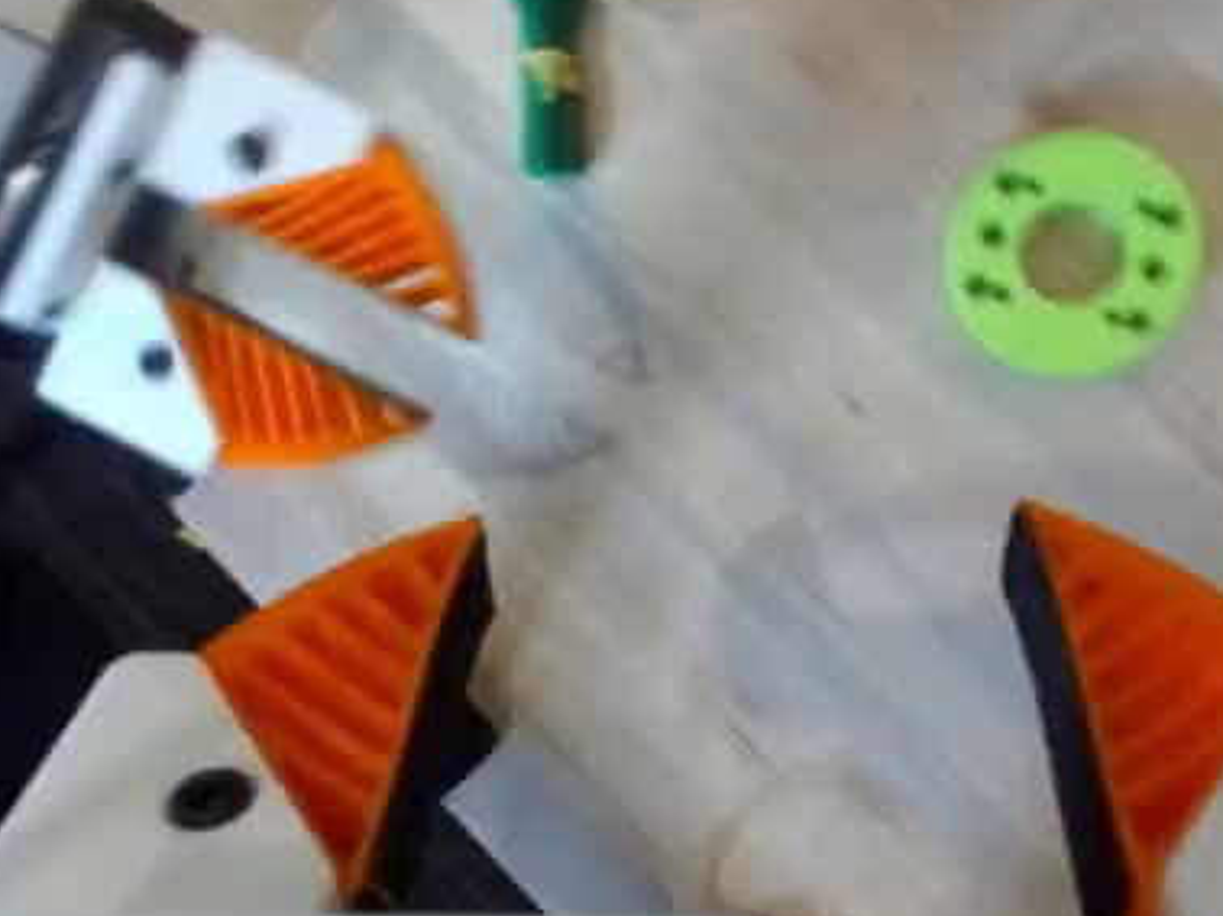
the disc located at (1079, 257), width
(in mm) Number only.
88
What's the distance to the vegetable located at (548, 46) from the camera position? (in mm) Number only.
453
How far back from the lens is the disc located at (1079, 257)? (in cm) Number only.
43.9
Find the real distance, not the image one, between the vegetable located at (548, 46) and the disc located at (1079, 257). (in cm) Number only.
21.6
